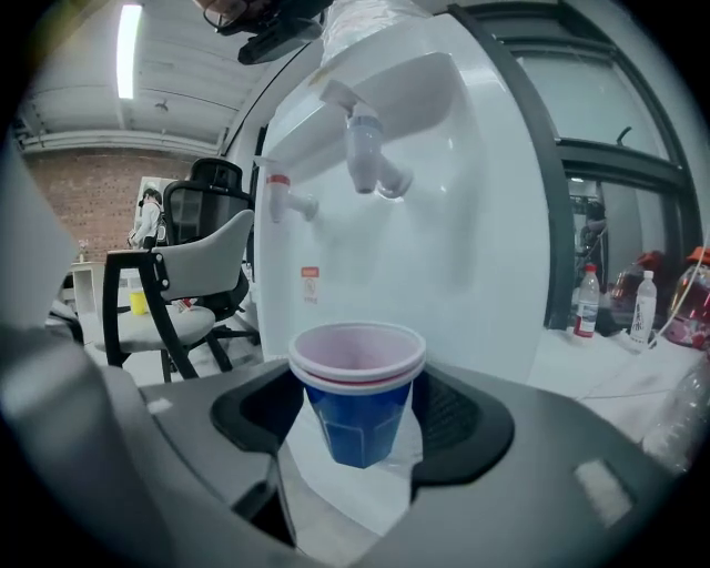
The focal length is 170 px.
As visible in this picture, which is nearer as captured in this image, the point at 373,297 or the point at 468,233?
the point at 468,233

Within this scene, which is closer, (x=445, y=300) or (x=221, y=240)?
(x=445, y=300)

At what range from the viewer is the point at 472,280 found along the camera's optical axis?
3.70 inches

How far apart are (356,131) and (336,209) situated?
0.08 m

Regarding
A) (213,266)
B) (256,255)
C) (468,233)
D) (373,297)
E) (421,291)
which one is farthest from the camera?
(213,266)

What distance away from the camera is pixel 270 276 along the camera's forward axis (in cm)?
21.7

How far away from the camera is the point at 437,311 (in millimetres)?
110

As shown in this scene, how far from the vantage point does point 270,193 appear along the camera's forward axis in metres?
0.15

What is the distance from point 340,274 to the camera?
0.17 meters

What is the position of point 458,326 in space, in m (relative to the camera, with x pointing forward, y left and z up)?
(0.101, -0.068, -0.031)

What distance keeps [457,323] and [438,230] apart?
0.214ft

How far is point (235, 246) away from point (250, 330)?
3.170ft

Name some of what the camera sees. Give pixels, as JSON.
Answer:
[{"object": "cup", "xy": [358, 405]}]

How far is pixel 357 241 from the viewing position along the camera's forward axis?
15.1 cm

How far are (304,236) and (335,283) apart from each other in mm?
76

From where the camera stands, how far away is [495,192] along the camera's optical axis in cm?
7.6

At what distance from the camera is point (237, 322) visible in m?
1.29

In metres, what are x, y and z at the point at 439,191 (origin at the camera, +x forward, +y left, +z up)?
(0.103, -0.058, 0.064)
